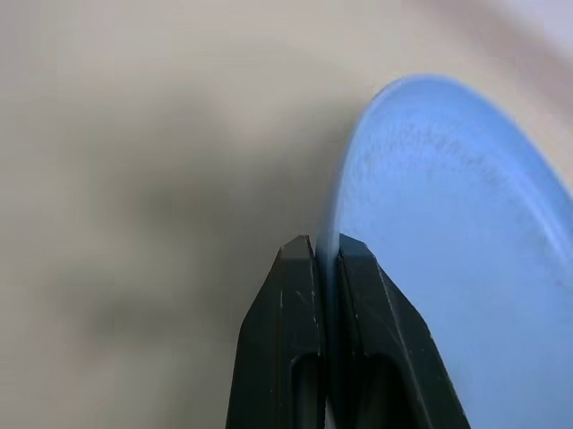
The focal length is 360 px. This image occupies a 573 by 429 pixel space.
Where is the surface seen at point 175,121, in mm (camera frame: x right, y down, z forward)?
(-46, -39, 147)

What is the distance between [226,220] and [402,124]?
0.278 feet

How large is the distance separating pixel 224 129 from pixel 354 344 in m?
0.12

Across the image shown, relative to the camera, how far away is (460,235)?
16.1cm

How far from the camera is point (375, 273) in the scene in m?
0.07

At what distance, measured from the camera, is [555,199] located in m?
0.20

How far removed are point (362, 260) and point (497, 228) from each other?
0.14 m

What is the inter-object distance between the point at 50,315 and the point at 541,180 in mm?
241

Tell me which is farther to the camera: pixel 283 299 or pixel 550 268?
pixel 550 268

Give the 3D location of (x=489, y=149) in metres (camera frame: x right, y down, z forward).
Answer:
(0.109, -0.036, 0.189)

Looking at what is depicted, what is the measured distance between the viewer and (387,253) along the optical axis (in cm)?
12.8

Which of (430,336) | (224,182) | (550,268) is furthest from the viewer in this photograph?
(550,268)

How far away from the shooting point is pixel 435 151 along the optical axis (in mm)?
163

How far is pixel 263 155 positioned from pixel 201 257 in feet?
0.19

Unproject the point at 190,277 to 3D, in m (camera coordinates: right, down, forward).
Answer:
(-0.032, 0.020, 0.116)

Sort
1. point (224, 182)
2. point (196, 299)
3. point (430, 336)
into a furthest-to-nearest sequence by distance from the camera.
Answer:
point (224, 182), point (196, 299), point (430, 336)

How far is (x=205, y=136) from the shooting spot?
0.491 feet

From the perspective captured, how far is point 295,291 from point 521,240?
6.76 inches

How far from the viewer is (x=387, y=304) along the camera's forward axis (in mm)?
67

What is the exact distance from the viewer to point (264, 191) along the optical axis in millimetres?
147

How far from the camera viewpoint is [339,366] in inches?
2.73

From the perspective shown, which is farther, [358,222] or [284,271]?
[358,222]

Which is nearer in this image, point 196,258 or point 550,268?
point 196,258
